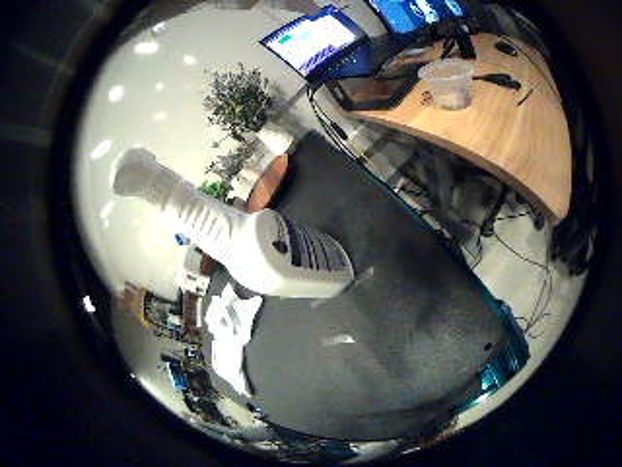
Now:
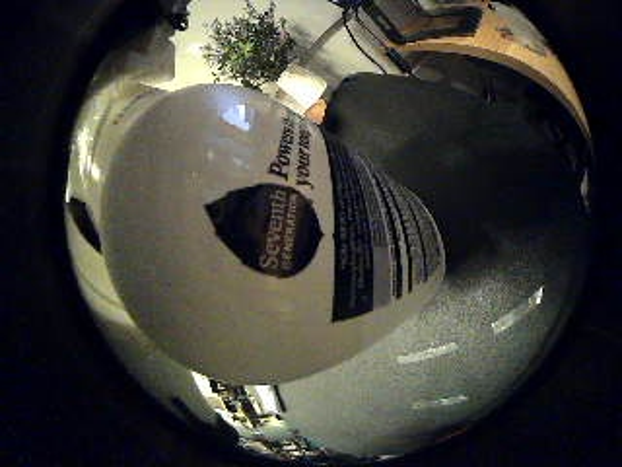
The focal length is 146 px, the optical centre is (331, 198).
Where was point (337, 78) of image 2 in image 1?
[303, 130]
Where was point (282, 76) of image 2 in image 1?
[261, 131]
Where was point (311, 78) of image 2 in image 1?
[282, 135]
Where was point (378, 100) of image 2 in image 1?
[319, 162]
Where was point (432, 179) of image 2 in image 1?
[329, 216]
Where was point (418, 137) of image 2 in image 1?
[329, 192]
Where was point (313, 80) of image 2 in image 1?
[283, 137]
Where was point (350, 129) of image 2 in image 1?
[301, 180]
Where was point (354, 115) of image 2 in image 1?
[305, 171]
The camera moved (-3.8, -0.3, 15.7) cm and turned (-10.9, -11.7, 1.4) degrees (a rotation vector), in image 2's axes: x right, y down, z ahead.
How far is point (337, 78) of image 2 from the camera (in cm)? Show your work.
Same point in image 1: (303, 130)
Lens distortion: too large to triangulate
Estimated depth ≈ 43.2 cm
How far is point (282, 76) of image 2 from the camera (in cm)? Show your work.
Same point in image 1: (261, 131)
Lens distortion: too large to triangulate
Estimated depth ≈ 30.5 cm
